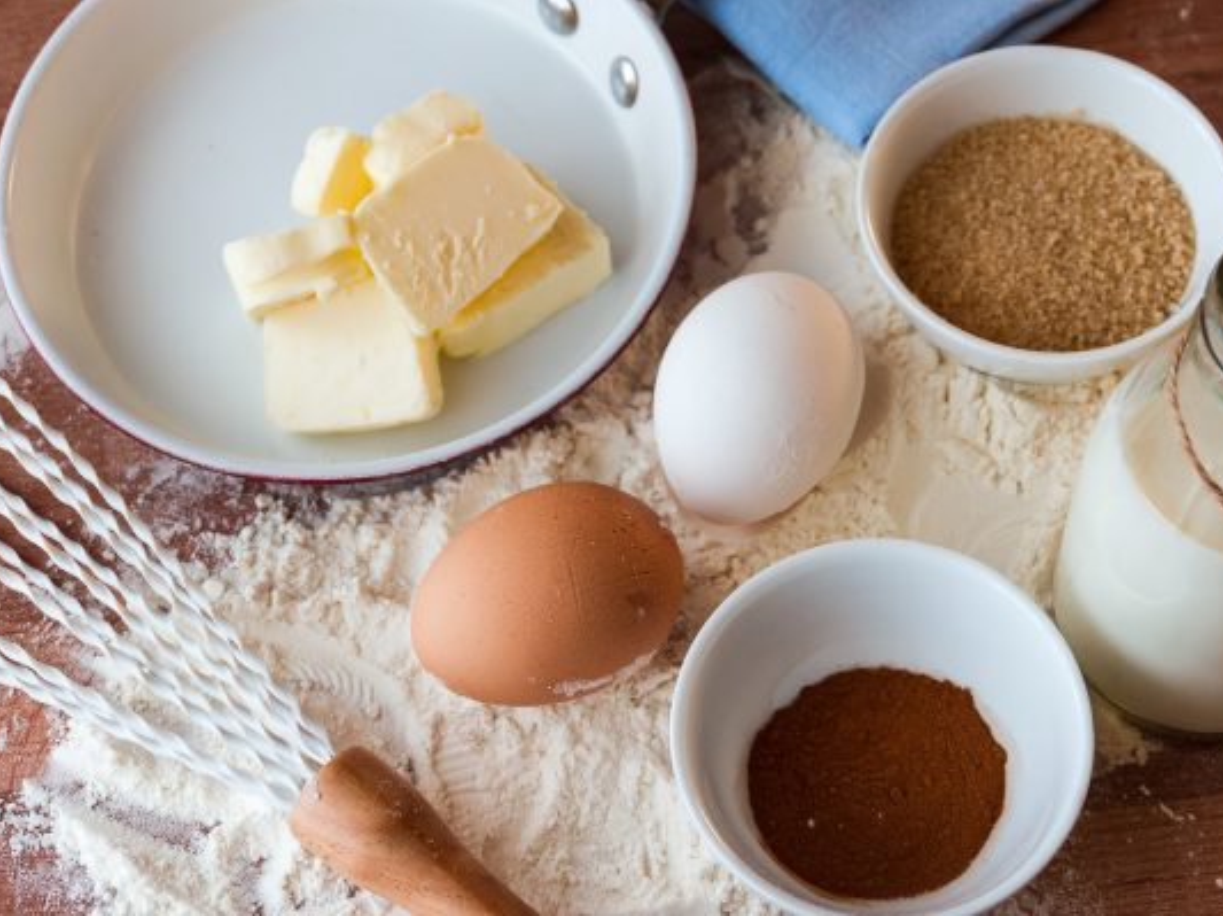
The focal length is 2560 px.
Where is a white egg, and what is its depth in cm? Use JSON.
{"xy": [758, 398], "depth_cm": 55.3}
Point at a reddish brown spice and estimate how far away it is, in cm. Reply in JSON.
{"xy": [877, 783], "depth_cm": 53.8}
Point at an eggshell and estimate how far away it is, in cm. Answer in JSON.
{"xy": [549, 595], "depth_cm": 53.7}
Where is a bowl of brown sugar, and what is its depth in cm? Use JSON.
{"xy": [1045, 212], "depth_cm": 60.6}
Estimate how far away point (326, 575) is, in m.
0.586
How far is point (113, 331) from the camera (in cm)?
62.4
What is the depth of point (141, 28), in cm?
66.0
